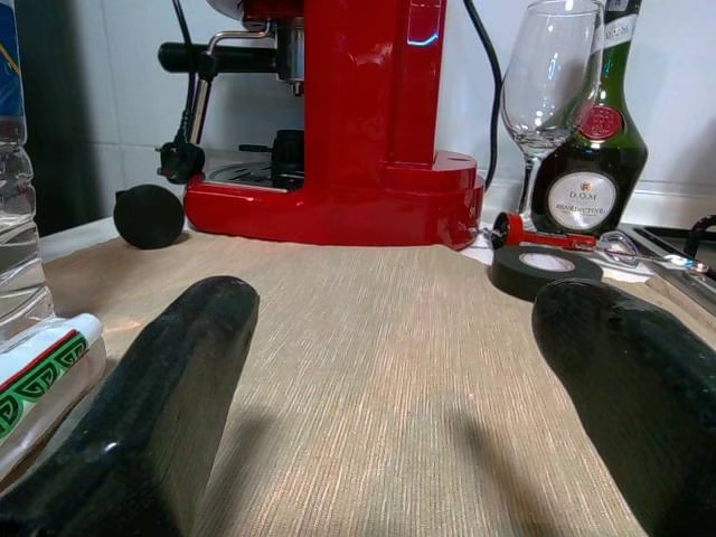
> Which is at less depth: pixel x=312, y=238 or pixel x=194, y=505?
pixel x=194, y=505
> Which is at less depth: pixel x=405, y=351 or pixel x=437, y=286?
pixel x=405, y=351
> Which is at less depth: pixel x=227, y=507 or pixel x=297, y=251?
pixel x=227, y=507
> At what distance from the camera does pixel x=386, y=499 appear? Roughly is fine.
13 centimetres
